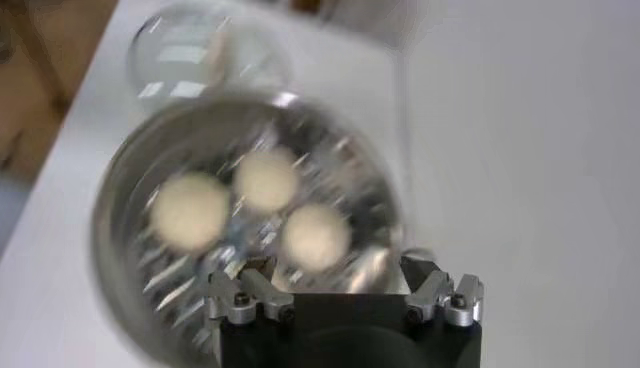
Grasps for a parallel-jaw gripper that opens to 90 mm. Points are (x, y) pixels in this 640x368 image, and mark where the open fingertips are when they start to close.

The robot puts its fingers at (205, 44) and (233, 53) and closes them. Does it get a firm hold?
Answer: Yes

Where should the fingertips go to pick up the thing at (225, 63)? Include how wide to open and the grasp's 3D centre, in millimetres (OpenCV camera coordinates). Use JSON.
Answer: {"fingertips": [[196, 52], [235, 61]], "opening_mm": 65, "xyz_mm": [-188, -225, 570]}

